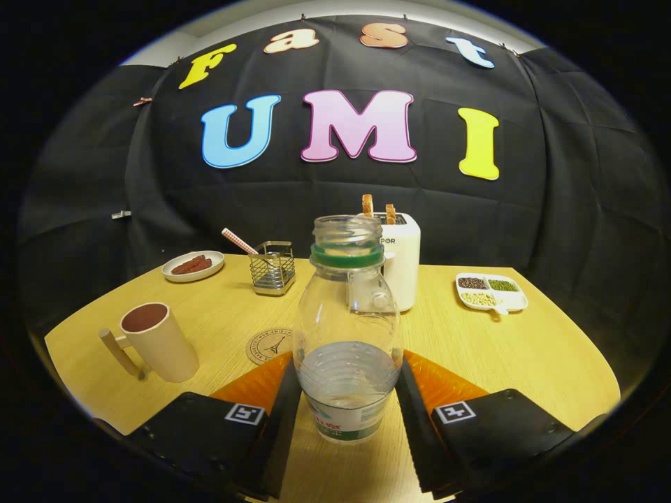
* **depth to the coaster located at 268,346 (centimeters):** 28
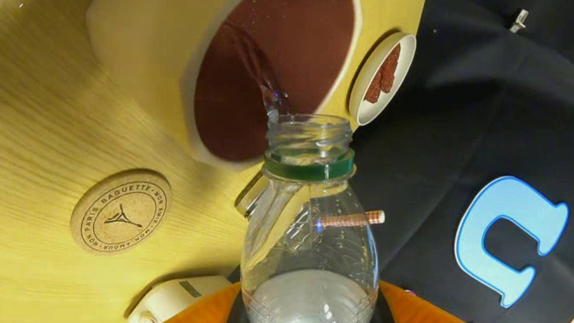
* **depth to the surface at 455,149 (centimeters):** 60
